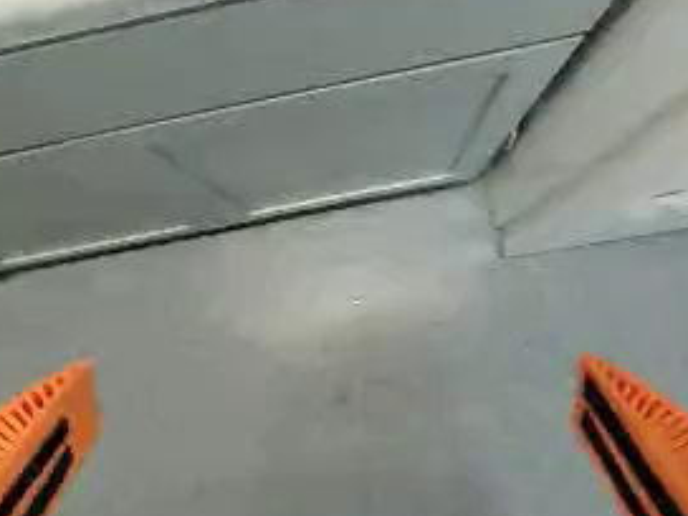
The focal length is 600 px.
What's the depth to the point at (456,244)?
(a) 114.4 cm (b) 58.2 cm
a
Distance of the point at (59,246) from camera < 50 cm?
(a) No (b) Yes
a
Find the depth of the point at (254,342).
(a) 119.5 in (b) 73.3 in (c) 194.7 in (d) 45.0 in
d
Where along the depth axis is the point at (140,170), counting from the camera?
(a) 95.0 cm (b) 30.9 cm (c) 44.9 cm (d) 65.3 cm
d
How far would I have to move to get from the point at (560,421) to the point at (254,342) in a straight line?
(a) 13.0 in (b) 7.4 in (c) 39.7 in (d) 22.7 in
d
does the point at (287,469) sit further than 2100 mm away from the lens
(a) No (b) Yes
a
